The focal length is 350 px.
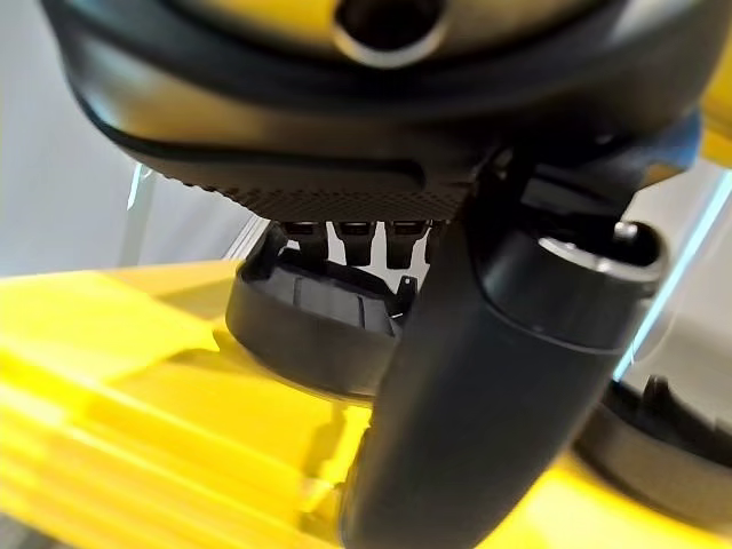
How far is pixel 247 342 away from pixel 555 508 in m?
0.198

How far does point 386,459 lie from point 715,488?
0.241 m

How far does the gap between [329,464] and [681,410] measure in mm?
242

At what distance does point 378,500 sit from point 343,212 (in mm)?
69

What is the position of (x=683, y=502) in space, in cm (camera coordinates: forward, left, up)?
(20.1, -17.8, -12.5)

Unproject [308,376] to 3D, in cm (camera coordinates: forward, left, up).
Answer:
(20.3, 4.5, -5.0)

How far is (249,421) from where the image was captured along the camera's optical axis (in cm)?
15.9

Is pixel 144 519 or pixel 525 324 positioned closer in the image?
pixel 525 324

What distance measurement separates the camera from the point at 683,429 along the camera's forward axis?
0.736 ft

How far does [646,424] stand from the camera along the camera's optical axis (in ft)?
0.746

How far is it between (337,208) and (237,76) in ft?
0.131

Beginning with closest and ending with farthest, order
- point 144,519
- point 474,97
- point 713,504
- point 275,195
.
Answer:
point 474,97, point 275,195, point 144,519, point 713,504

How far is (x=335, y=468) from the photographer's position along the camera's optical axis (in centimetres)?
15.0

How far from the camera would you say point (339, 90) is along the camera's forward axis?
0.146 feet

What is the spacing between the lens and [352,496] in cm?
9.0

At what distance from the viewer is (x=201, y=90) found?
0.150 feet

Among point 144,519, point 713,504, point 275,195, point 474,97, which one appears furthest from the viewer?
point 713,504

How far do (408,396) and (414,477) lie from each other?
1.8 cm

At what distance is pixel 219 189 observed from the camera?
2.74 inches

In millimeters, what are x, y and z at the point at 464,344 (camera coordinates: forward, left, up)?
(57, -14, -9)

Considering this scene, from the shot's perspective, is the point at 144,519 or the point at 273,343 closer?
the point at 144,519

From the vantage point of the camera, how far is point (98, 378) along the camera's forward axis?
6.00 inches

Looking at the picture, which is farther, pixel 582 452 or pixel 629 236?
pixel 582 452
